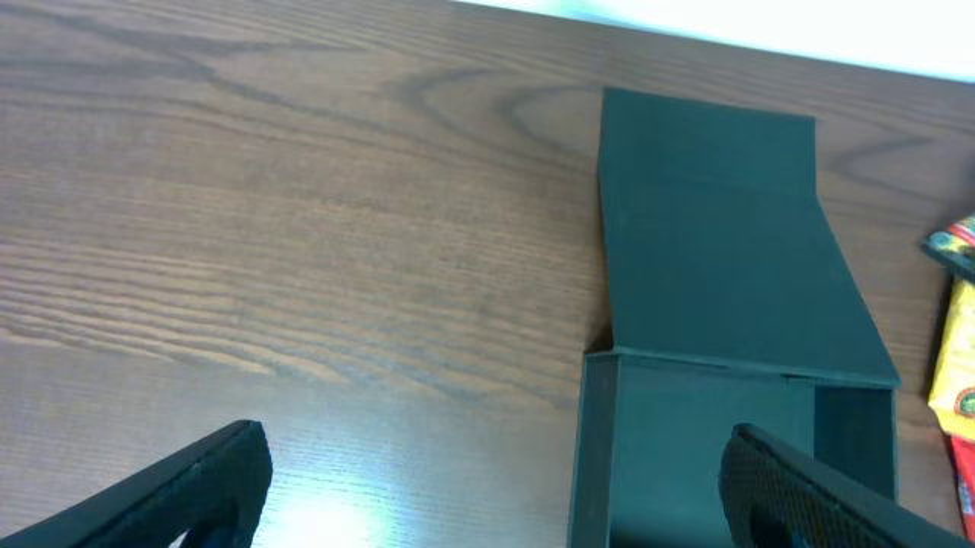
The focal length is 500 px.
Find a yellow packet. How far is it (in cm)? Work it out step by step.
Pixel: (952, 390)
Edge pixels: (951, 297), (951, 434)
Span in pixels = 434 - 297 = 137 px
Physical span ~ 11.6 cm
Depth = focal length * physical span / span in pixels = 500 * 11.6 / 137 = 42.3 cm
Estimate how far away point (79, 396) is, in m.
0.37
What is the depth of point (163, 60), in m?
0.43
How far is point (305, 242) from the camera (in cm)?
40.7
